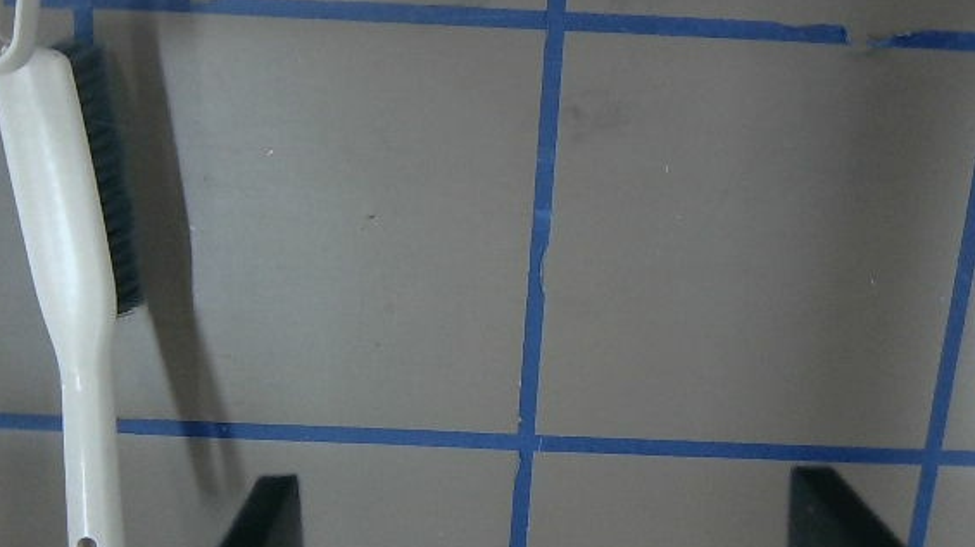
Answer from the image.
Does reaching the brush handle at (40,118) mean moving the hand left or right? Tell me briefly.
Should be left.

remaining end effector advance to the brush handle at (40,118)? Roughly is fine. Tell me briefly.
About 9 in, forward only.

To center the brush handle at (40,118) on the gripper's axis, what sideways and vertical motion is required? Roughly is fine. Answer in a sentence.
It's 9 in left and 3 in up in the gripper's frame.

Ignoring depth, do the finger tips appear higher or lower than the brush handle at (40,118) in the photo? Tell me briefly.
The finger tips are lower in the photo.

